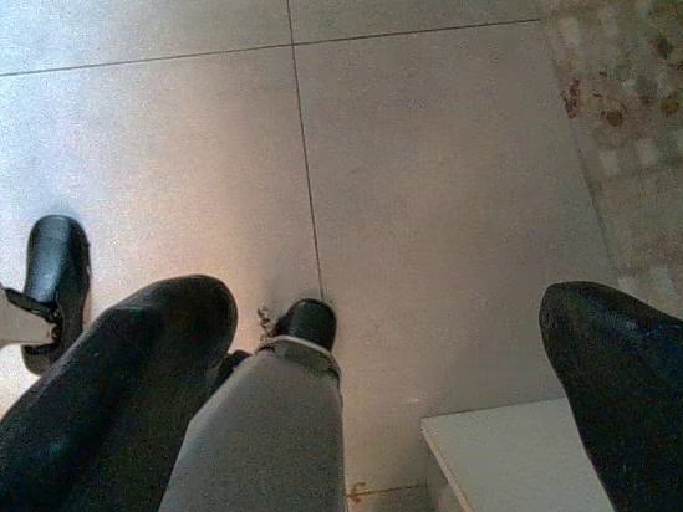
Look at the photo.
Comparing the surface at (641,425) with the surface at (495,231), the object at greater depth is the surface at (495,231).
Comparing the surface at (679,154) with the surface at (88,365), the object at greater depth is the surface at (679,154).
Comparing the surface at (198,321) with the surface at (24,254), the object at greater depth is the surface at (24,254).
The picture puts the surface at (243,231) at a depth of 59 cm.
